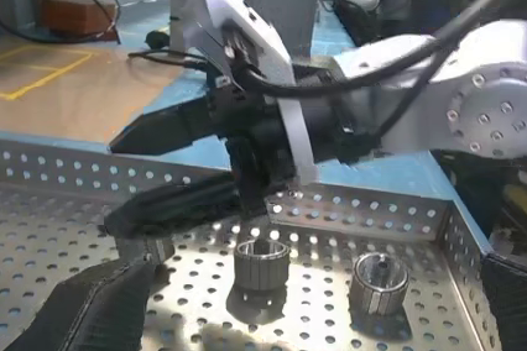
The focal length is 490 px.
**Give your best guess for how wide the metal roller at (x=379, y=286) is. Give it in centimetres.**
3.2 cm

